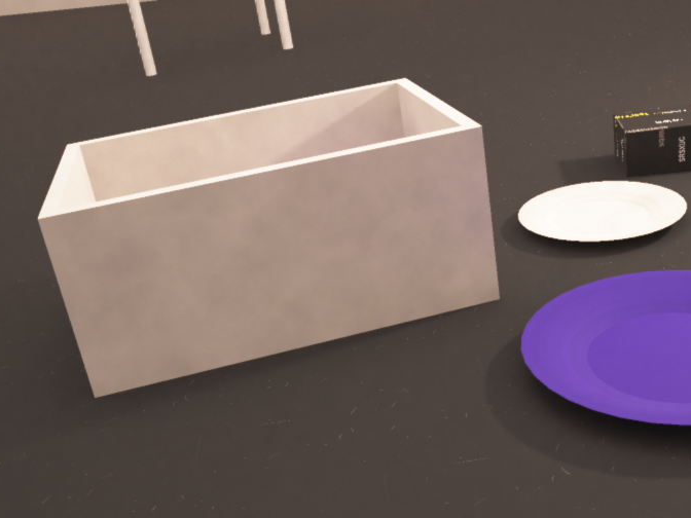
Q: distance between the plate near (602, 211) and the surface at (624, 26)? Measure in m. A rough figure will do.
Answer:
The distance separating the plate near (602, 211) and the surface at (624, 26) is roughly 1.2 m.
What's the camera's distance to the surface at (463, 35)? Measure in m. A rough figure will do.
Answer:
The surface at (463, 35) sits 2.2 m from the camera.
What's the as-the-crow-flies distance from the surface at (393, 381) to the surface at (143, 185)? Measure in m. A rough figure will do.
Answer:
The estimated distance from the surface at (143, 185) to the surface at (393, 381) is 0.4 m.
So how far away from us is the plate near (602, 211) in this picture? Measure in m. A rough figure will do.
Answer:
The plate near (602, 211) lies at roughly 1.0 m from the camera.
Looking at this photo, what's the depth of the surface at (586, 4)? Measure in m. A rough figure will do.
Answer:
The camera's distance to the surface at (586, 4) comes out to 2.4 m.
